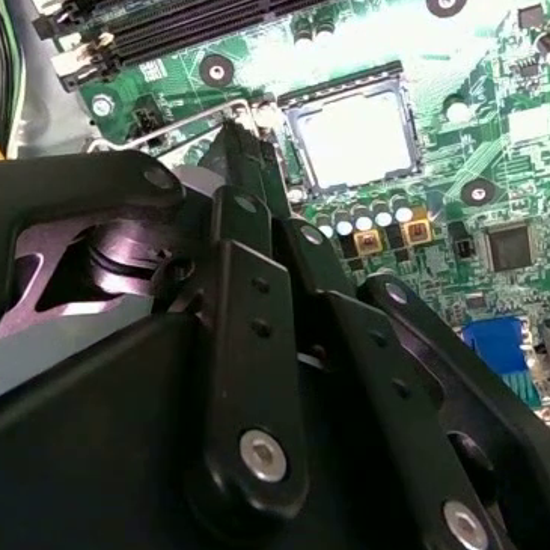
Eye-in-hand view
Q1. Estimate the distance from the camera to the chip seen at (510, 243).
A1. The camera sees the chip seen at (510, 243) at a depth of 228 millimetres.

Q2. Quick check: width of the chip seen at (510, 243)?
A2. The chip seen at (510, 243) measures 15 millimetres across.

